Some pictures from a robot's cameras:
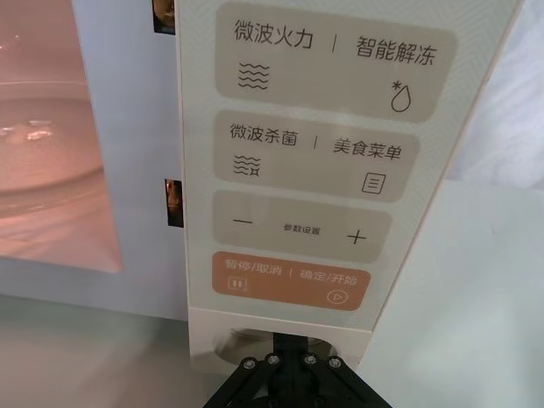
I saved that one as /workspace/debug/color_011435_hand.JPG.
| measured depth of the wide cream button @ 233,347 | 6.3 in |
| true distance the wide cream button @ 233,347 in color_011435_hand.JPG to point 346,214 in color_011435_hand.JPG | 3.6 in |
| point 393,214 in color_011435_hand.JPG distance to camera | 4.3 in |
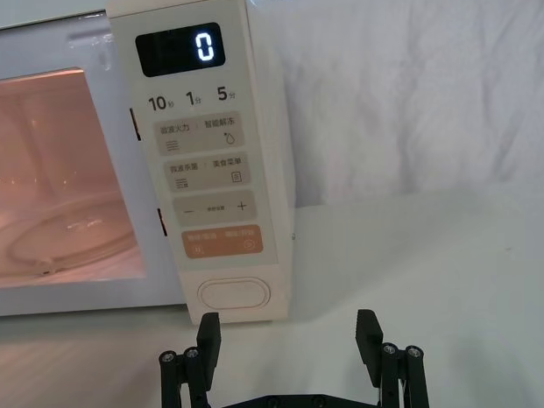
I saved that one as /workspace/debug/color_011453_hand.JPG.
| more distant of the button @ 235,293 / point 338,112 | point 338,112 |
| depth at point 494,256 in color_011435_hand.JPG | 11.9 in |
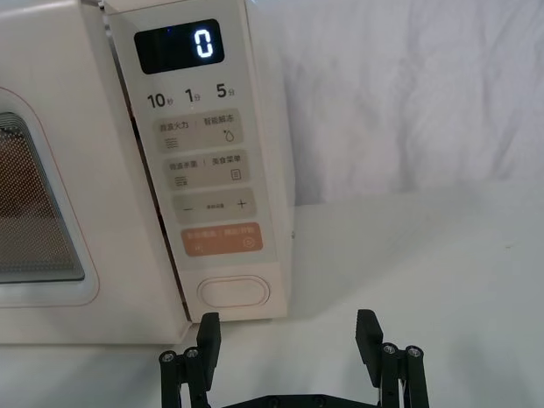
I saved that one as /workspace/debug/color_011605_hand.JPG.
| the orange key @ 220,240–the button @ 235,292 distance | 1.8 in |
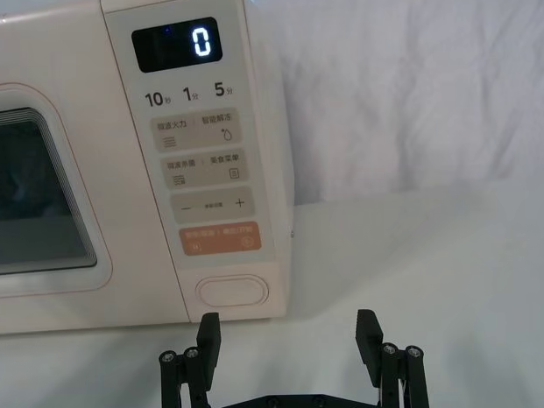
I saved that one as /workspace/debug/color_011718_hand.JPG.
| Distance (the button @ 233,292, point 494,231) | 11.8 in |
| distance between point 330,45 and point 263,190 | 15.0 in |
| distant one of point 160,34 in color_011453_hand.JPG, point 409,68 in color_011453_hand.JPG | point 409,68 in color_011453_hand.JPG |
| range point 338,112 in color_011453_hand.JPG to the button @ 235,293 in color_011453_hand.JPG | 15.1 in |
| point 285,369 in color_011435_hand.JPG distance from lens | 5.5 in |
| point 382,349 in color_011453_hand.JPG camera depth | 5.8 in |
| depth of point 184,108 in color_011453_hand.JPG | 8.6 in |
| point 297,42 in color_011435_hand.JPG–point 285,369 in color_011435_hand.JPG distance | 4.7 in |
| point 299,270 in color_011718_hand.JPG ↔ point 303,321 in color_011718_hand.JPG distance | 3.1 in |
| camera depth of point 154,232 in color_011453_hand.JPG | 10.0 in |
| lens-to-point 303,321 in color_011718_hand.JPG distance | 11.2 in |
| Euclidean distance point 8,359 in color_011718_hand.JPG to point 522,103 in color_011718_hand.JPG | 28.4 in |
